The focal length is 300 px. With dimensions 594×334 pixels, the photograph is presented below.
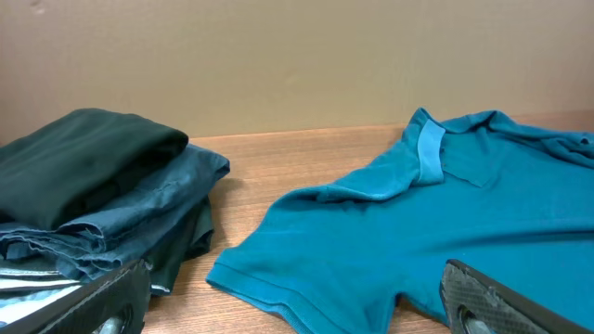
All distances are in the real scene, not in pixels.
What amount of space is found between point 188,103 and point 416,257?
47.8cm

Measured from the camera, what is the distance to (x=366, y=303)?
0.883 ft

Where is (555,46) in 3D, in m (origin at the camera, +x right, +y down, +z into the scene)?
(0.487, -0.228, 0.563)

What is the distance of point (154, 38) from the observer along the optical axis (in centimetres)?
50.9

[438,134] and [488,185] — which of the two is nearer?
[488,185]

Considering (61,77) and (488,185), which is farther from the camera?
(61,77)

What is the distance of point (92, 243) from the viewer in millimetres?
242

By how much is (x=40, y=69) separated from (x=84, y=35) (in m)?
0.110

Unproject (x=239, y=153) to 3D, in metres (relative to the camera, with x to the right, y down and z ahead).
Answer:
(-0.105, -0.025, 0.545)

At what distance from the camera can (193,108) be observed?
58.4cm

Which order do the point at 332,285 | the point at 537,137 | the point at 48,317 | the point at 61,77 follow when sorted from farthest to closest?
the point at 61,77 → the point at 537,137 → the point at 332,285 → the point at 48,317

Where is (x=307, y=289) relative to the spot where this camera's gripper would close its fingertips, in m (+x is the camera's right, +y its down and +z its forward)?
(0.010, 0.080, 0.187)

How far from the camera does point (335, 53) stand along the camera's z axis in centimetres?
54.5

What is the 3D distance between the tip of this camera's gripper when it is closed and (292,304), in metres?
0.192

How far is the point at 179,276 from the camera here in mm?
309

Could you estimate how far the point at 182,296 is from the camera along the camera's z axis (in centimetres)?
28.8

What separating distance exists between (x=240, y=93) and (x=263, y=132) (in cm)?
9.2

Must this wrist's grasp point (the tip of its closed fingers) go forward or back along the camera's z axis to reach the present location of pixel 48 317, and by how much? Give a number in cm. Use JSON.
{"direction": "back", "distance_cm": 3.5}

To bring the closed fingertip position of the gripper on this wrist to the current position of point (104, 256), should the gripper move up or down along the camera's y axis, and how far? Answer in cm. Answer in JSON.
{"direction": "down", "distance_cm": 3.7}

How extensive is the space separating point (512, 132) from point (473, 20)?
0.682ft

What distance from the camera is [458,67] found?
0.573 metres

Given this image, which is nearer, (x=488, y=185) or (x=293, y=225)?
(x=293, y=225)

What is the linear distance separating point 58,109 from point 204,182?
410mm

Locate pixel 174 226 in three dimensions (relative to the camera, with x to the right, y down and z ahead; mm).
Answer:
(-127, 61, 308)

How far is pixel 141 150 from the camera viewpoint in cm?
32.2

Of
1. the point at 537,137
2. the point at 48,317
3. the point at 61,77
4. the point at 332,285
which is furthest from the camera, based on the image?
the point at 61,77

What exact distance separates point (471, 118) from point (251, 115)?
411 mm
